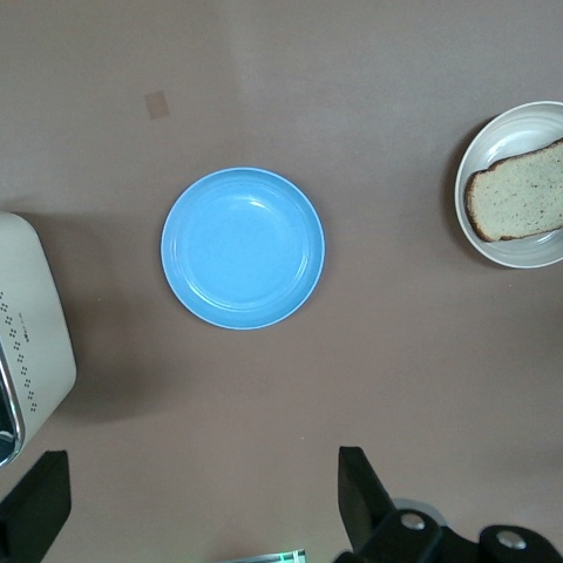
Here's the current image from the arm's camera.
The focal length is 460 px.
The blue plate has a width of 199 mm.
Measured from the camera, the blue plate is 569 mm away.
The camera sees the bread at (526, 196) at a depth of 554 mm.
